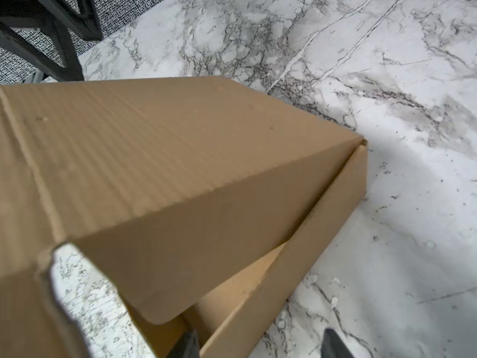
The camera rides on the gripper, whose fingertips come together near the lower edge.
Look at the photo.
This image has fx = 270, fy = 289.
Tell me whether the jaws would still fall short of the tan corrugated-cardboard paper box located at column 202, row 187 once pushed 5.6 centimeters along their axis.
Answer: No
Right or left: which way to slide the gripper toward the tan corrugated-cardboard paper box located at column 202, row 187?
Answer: Left!
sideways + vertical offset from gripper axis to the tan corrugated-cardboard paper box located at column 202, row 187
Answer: 2.1 centimeters left / 4.7 centimeters up
